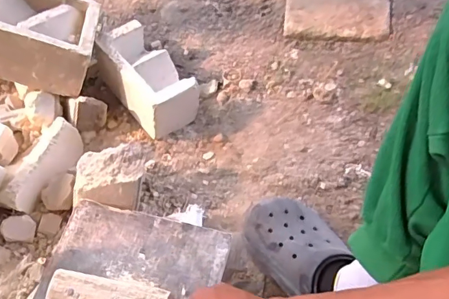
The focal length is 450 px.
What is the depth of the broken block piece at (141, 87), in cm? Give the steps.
Edges: (103, 32), (183, 128)
Physical size ≈ 23.4 cm
Size in the image = √((183 − 103)² + (128 − 32)²) = 125 px
Depth = focal length × physical size ÷ size in the image = 450 × 23.4 ÷ 125 = 84.2 cm
